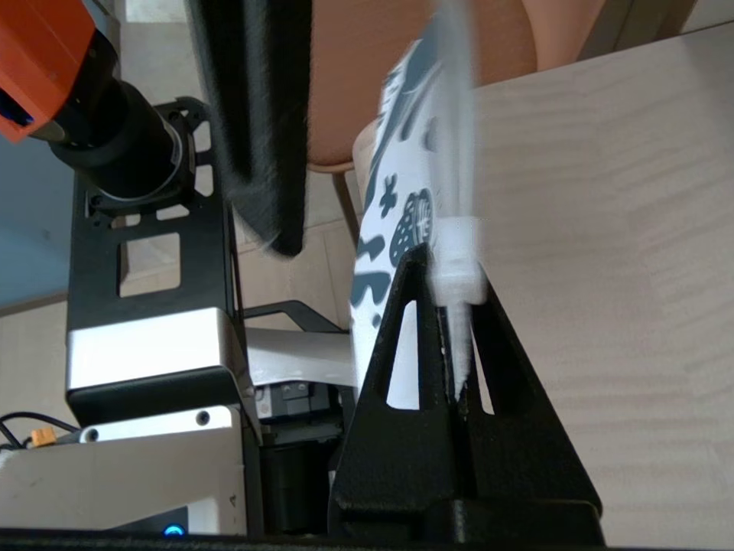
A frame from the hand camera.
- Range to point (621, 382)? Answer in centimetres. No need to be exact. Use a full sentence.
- Looking through the camera, point (621, 382) is about 22 cm away.
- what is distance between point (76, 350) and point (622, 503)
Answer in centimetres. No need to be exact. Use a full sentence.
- The segment joining point (76, 350) and point (622, 503) has a length of 44 cm.
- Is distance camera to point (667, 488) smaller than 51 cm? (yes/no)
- Yes.
